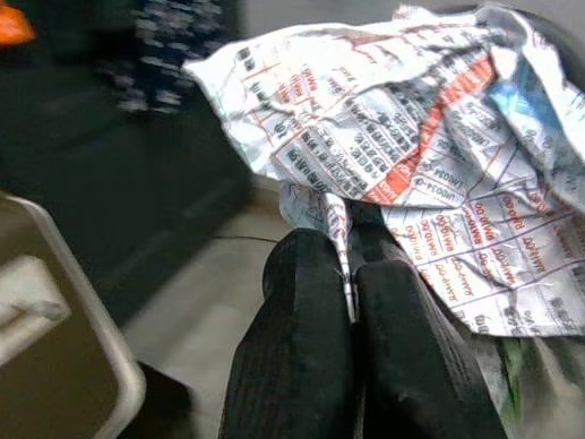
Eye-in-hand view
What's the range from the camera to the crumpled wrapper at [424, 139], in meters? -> Roughly 0.102 meters from the viewpoint.
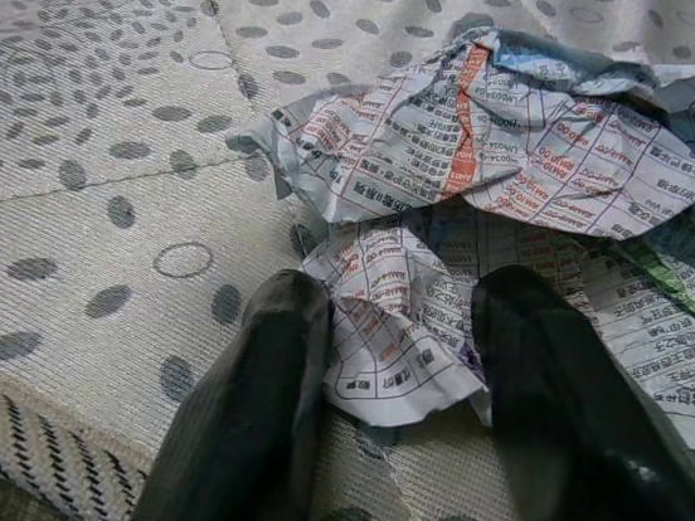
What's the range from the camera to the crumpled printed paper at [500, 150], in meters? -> Roughly 0.105 meters from the viewpoint.
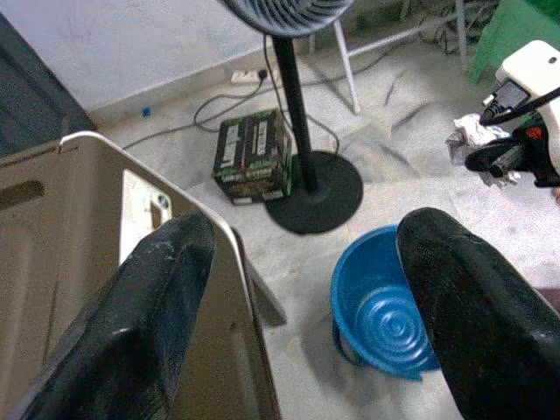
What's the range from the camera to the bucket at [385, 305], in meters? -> Roughly 0.836 meters from the viewpoint.
